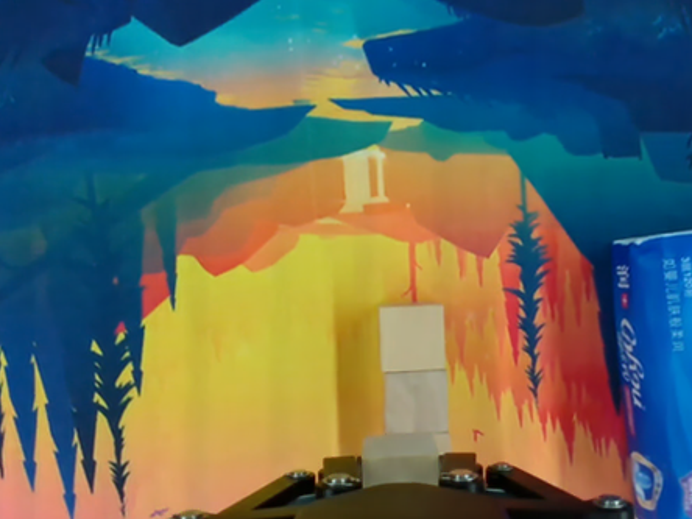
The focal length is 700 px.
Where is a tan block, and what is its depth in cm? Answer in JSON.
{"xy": [410, 323], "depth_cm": 31.7}
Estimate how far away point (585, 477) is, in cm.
35.6
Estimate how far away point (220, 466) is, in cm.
34.0
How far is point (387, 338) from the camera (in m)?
0.317
